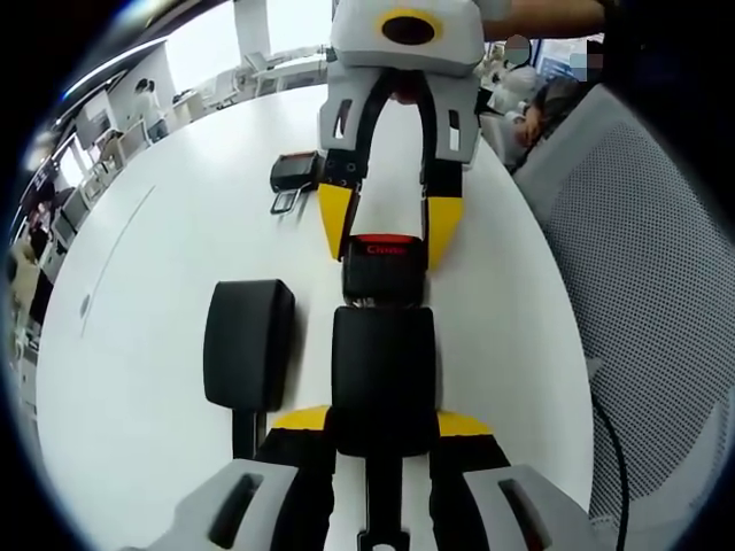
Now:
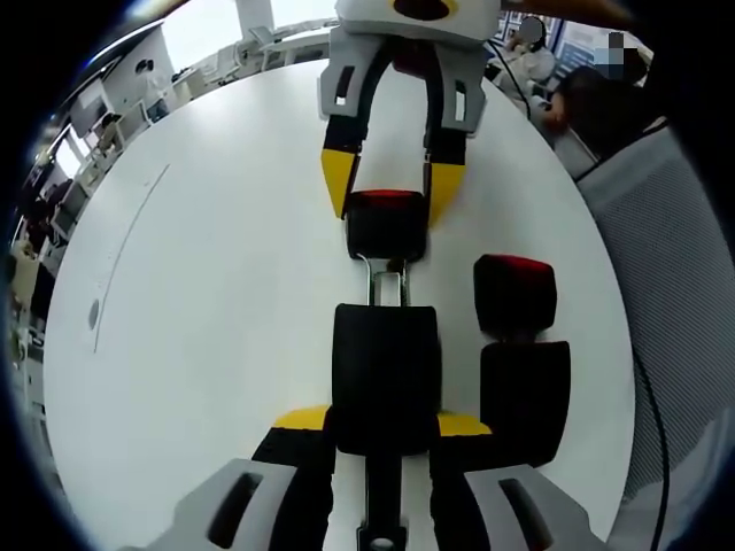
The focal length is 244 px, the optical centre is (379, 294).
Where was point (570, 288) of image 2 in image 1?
[487, 265]
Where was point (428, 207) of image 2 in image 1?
moved
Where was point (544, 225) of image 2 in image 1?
hidden
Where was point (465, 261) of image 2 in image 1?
hidden
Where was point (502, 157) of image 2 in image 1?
hidden
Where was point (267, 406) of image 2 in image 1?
[182, 363]
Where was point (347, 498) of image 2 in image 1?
[228, 456]
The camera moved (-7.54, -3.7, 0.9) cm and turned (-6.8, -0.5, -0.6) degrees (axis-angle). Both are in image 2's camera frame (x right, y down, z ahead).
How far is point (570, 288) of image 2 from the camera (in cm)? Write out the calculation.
In image 1: (487, 265)
Lens distortion: too large to triangulate
Depth by eye ≈ 15.9 cm
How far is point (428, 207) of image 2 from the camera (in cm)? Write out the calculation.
In image 1: it moved, so can't triangulate
Depth by eye ≈ 15.3 cm
